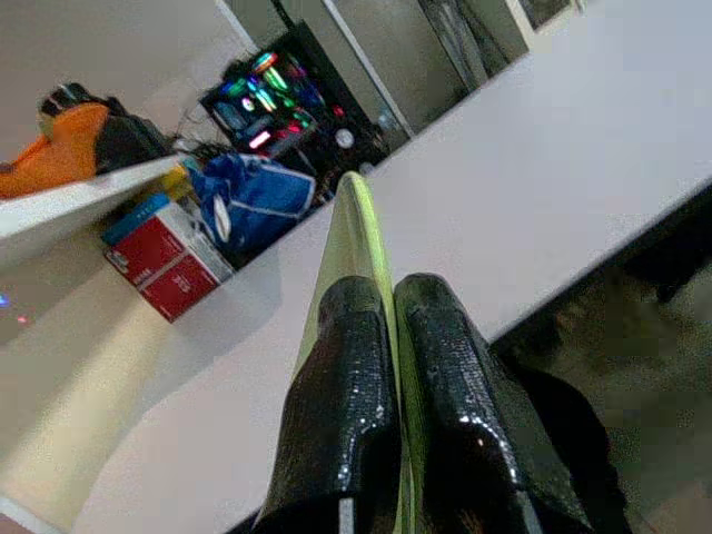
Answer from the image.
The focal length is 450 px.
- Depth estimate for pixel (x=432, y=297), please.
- 8.5 centimetres.
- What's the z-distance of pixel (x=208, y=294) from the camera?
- 103.9 centimetres.
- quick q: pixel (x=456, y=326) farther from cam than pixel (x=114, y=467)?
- No.
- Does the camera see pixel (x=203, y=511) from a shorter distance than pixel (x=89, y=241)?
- Yes.
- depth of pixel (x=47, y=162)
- 65.3 centimetres.
